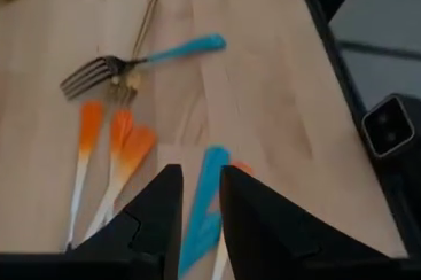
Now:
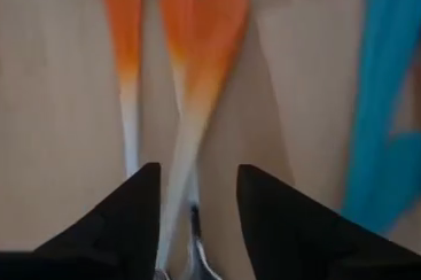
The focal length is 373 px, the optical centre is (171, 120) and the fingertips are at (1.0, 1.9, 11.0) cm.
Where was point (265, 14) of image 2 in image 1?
[161, 145]
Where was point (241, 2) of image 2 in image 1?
[152, 137]
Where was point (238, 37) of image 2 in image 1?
[147, 150]
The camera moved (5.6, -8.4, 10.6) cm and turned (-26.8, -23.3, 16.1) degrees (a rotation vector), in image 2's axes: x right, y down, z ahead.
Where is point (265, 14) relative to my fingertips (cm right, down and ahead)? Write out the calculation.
Match in image 1: (161, 145)
Lens distortion: small
With the camera's turn undone = (161, 145) rotated by (26.8, 23.3, -16.1) degrees = (308, -66)
Disparity in y = -66 - 14 = -80 px
Pixels from centre = -66 - 120 = -186 px
Depth = (focal length * move down - pixels from centre * move ahead) / disparity = (373 * (-8.4) - (-186) * 10.6) / (-80) = (-3133.2 - (-1971.6)) / (-80) = -1161.6 / (-80) = 14.5 cm
Right of the camera = (x - centre x) * depth / focal length = (265 - 171) * 14.5 / 373 = 3.7 cm
Down from the camera = (y - centre y) * depth / focal length = (14 - 120) * 14.5 / 373 = -4.1 cm
From the fingertips = (right, down, depth) - fingertips = (3.7, -4.1, 14.5) - (1.0, 1.9, 11.0) = (2.7, -6.0, 3.5) cm
Between the fingers? no
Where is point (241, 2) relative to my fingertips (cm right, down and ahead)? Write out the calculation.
Match in image 1: (152, 137)
Lens distortion: small
With the camera's turn undone = (152, 137) rotated by (26.8, 23.3, -16.1) degrees = (295, -72)
Disparity in y = -72 - 2 = -74 px
Pixels from centre = -72 - 120 = -192 px
Depth = (focal length * move down - pixels from centre * move ahead) / disparity = (373 * (-8.4) - (-192) * 10.6) / (-74) = (-3133.2 - (-2035.2)) / (-74) = -1098 / (-74) = 14.8 cm
Right of the camera = (x - centre x) * depth / focal length = (241 - 171) * 14.8 / 373 = 2.8 cm
Down from the camera = (y - centre y) * depth / focal length = (2 - 120) * 14.8 / 373 = -4.7 cm
From the fingertips = (right, down, depth) - fingertips = (2.8, -4.7, 14.8) - (1.0, 1.9, 11.0) = (1.8, -6.6, 3.8) cm
Between the fingers? no
